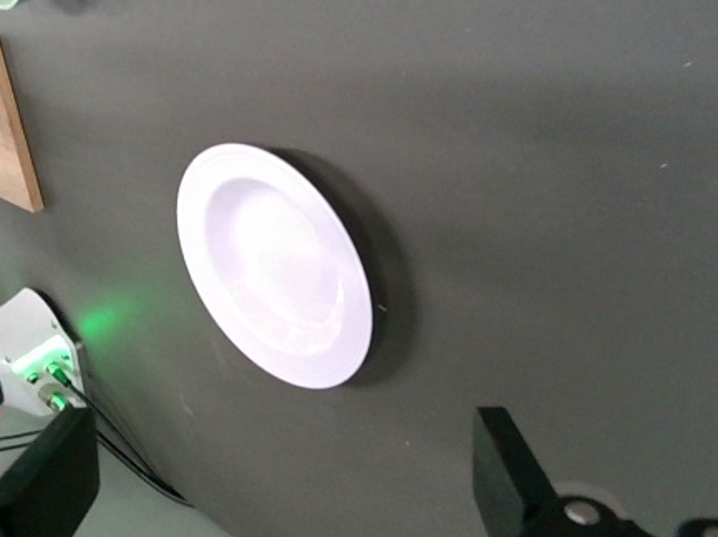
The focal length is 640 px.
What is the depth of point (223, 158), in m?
0.51
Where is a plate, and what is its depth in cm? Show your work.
Location: (271, 257)
Endpoints: (214, 146), (334, 385)
Apparent size = √((334 − 214)² + (385 − 146)²) = 267 px
True size ≈ 21.4 cm
Depth = focal length × true size ÷ apparent size = 640 × 21.4 ÷ 267 = 51.3 cm
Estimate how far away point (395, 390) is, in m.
0.52
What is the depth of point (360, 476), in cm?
60.1
